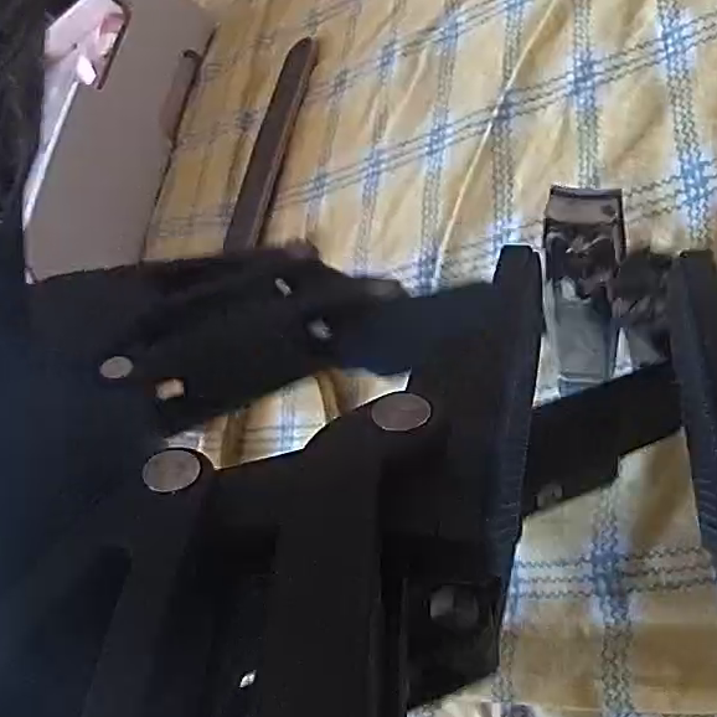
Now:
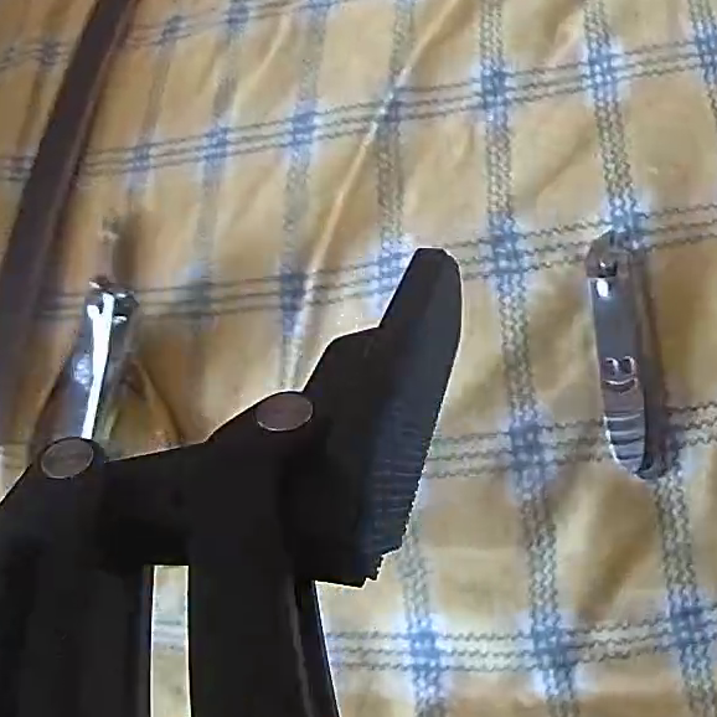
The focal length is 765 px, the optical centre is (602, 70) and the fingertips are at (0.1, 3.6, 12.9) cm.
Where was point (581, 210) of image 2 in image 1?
[655, 171]
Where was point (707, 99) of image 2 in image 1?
out of view
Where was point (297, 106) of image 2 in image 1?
[433, 122]
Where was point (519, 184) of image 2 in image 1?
[604, 156]
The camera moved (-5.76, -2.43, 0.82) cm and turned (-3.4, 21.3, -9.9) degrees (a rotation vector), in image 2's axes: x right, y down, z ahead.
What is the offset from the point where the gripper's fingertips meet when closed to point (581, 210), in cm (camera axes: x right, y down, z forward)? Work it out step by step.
Same point in image 1: (655, 171)
Lens distortion: small
With the camera's turn undone = (655, 171) rotated by (3.4, -21.3, 9.9) degrees = (350, 111)
Parallax in x = 350 - 581 = -231 px
Pixels from centre = 350 - 602 = -252 px
Depth = (focal length · move right - pixels from centre · move ahead) / parallax = (765 · (-5.76) - (-252) · 0.82) / (-231) = (-4406.4 - (-206.64)) / (-231) = -4199.76 / (-231) = 18.2 cm
Right of the camera = (x - centre x) · depth / focal length = (581 - 602) · 18.2 / 765 = -0.5 cm
Down from the camera = (y - centre y) · depth / focal length = (210 - 70) · 18.2 / 765 = 3.3 cm
From the fingertips = (right, down, depth) - fingertips = (-0.5, 3.3, 18.2) - (0.1, 3.6, 12.9) = (-0.6, -0.3, 5.3) cm
If I closed now, would that point be between the fingertips? no
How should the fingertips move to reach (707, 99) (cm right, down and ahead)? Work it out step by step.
Same point in image 1: out of view, so can't triangulate
Estimated depth ≈ 19.3 cm
Right of the camera = (x - centre x) · depth / focal length = (707 - 602) · 19.3 / 765 = 2.6 cm
Down from the camera = (y - centre y) · depth / focal length = (99 - 70) · 19.3 / 765 = 0.7 cm
From the fingertips = (right, down, depth) - fingertips = (2.6, 0.7, 19.3) - (0.1, 3.6, 12.9) = (2.5, -2.9, 6.4) cm
If I closed now, would that point be between the fingertips? no
